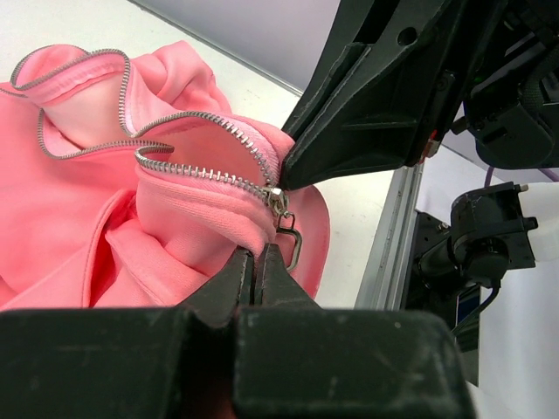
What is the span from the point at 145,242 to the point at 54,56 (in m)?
0.24

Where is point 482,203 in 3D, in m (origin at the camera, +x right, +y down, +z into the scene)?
(0.214, -0.009, 0.347)

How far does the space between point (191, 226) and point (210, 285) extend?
0.181 ft

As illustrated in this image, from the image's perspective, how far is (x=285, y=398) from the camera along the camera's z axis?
2.9 cm

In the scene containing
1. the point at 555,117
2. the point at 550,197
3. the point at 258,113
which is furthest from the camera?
the point at 258,113

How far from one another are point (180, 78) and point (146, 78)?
36 millimetres

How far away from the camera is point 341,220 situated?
0.46m

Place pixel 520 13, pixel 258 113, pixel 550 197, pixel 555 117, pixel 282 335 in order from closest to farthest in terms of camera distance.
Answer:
pixel 282 335 < pixel 520 13 < pixel 555 117 < pixel 550 197 < pixel 258 113

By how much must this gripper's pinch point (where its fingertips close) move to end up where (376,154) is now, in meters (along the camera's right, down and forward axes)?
(0.058, -0.047, 0.026)

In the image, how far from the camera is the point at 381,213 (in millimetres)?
487

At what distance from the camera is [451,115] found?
17.4 cm

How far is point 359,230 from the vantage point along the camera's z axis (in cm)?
45.7

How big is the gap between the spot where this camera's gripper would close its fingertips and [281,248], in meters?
0.009

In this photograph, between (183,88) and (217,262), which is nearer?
(217,262)

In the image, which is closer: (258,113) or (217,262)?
(217,262)

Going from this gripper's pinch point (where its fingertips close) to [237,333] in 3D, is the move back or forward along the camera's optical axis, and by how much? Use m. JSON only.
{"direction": "back", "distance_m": 0.112}

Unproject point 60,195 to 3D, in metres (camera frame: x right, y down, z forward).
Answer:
(-0.178, -0.015, 0.285)

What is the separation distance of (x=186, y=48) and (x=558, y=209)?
398mm

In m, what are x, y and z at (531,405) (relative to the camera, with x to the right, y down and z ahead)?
(0.303, 0.226, 0.398)

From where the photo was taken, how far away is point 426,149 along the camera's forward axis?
18.0cm

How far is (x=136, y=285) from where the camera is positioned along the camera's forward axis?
153mm

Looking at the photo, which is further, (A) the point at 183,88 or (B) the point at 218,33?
(B) the point at 218,33

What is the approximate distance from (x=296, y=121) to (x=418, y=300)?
34.8 centimetres

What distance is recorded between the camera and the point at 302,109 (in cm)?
14.9

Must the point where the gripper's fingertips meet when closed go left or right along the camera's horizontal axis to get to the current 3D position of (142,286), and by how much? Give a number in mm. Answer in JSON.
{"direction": "left", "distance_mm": 51}

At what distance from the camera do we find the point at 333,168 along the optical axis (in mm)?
161

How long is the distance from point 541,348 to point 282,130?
508mm
